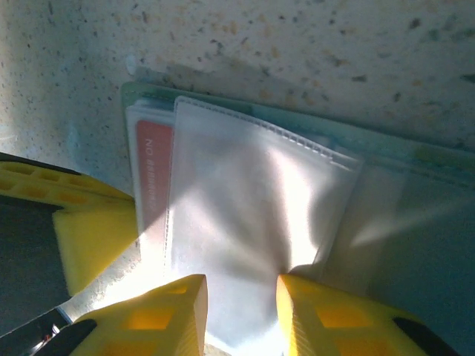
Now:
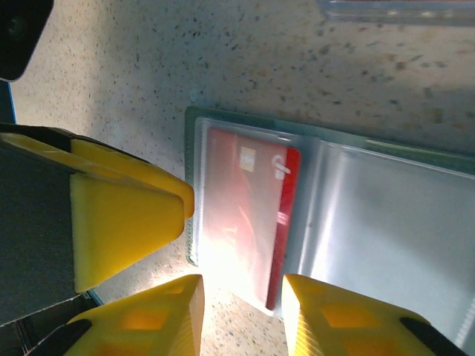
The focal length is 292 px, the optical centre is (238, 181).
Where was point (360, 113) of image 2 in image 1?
[400, 97]
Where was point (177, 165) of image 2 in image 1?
[121, 163]
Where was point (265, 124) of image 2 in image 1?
[238, 111]
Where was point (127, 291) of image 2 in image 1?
[84, 301]
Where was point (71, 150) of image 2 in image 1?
moved
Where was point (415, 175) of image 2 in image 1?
out of view
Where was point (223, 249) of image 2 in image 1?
hidden
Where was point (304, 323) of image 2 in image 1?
on the gripper
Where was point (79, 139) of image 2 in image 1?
moved
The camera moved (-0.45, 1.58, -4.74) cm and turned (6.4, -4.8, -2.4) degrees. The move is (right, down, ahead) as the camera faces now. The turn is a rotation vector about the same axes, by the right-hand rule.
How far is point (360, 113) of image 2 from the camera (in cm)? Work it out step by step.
Same point in image 1: (400, 97)
Lens distortion: small
With the camera's turn undone = (400, 97) rotated by (-6.4, 4.8, 2.4) degrees = (432, 135)
Shift in x = 432 - 360 = 72 px
Pixels from centre = 432 - 238 = 194 px
Depth = (focal length · move right - pixels from centre · move ahead) / shift = (292 · (-0.45) - 194 · (-4.74)) / 72 = (-131.4 - (-919.56)) / 72 = 788.16 / 72 = 10.9 cm
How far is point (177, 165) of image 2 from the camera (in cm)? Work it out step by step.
Same point in image 1: (121, 163)
Lens distortion: small
With the camera's turn undone = (121, 163) rotated by (-6.4, 4.8, 2.4) degrees = (149, 191)
Shift in x = 149 - 177 = -28 px
Pixels from centre = 149 - 238 = -89 px
Depth = (focal length · move right - pixels from centre · move ahead) / shift = (292 · (-0.45) - (-89) · (-4.74)) / (-28) = (-131.4 - 421.86) / (-28) = -553.26 / (-28) = 19.8 cm
